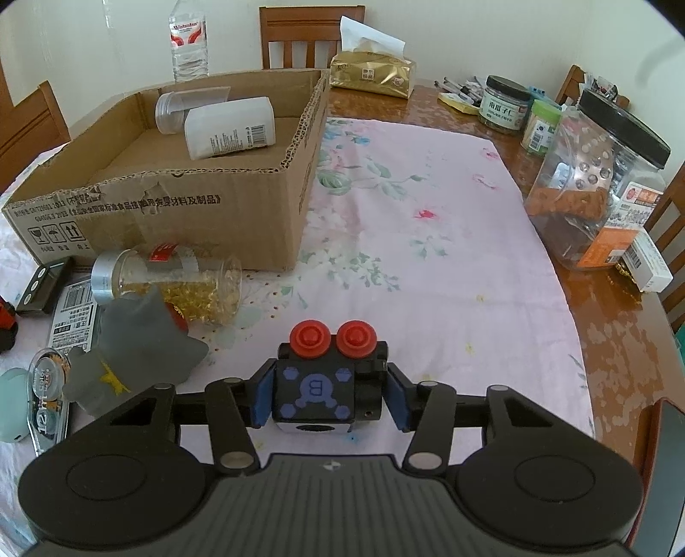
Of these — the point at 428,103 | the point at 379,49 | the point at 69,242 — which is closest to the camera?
the point at 69,242

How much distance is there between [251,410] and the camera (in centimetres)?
9.7

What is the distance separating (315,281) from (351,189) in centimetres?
10.6

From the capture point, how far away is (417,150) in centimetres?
31.4

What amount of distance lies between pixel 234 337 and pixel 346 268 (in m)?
0.084

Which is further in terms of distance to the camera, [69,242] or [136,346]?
[69,242]

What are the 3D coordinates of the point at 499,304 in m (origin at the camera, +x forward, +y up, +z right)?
(0.196, -0.007, 0.114)

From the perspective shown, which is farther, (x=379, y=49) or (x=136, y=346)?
(x=379, y=49)

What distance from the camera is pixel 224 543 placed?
0.112ft

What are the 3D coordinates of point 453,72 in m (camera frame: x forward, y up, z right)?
(1.003, 0.908, 0.496)

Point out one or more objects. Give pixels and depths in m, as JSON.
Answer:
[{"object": "black toy block", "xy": [326, 386], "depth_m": 0.121}]

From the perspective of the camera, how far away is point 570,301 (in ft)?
0.657

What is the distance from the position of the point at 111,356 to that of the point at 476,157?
1.252 feet

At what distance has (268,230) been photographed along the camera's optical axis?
17.0 centimetres

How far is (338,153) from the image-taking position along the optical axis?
0.300m

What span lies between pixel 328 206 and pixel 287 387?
16.5 cm

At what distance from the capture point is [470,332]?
18.3 cm

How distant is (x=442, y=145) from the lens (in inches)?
12.91
